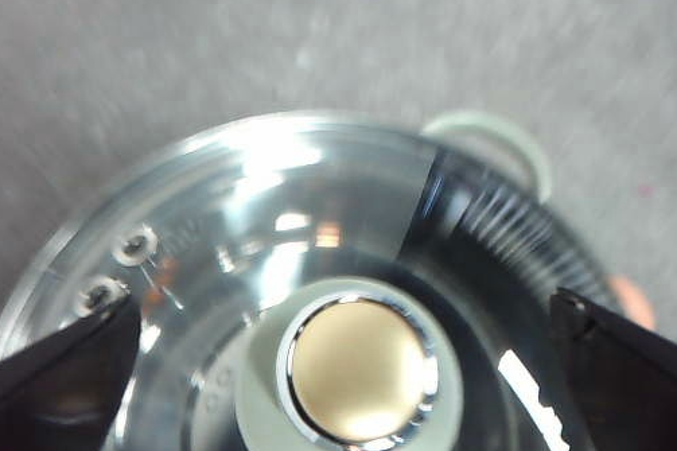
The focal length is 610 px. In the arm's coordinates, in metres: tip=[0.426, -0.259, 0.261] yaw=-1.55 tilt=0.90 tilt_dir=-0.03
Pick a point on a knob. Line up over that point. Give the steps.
Knob: pixel (357, 373)
Where the gripper would land: (336, 369)
Error right in the picture ≈ 0.006 m
Error up in the picture ≈ -0.001 m
Picture right, in the arm's axes = (cos(yaw), sin(yaw)) = (cos(-1.55), sin(-1.55)) = (0.021, -1.000)
Picture up, in the arm's axes = (-sin(yaw), cos(yaw)) = (1.000, 0.021)
Move = error right · picture right + error up · picture up = 0.006 · (0.021, -1.000) + (-0.001) · (1.000, 0.021) = (-0.001, -0.006) m
Goal = tip + move = (0.426, -0.259) + (-0.001, -0.006) = (0.425, -0.265) m
Distance to move = √((-0.001)² + (-0.006)²) = 0.006 m
Lined up before the move (within 0.02 m)? 0.006 < 0.02, so yes
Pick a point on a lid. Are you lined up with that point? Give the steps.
Lid: pixel (310, 174)
Where the gripper would land: (336, 369)
Error right in the picture ≈ -0.010 m
Error up in the picture ≈ 0.104 m
Picture right, in the arm's axes = (cos(yaw), sin(yaw)) = (cos(-1.55), sin(-1.55)) = (0.021, -1.000)
Picture up, in the arm's axes = (-sin(yaw), cos(yaw)) = (1.000, 0.021)
Move = error right · picture right + error up · picture up = -0.010 · (0.021, -1.000) + 0.104 · (1.000, 0.021) = (0.104, 0.012) m
Goal = tip + move = (0.426, -0.259) + (0.104, 0.012) = (0.530, -0.247) m
Distance to move = √(0.104² + 0.012²) = 0.105 m
Lined up (within 0.02 m)? 0.105 ≥ 0.02, so no
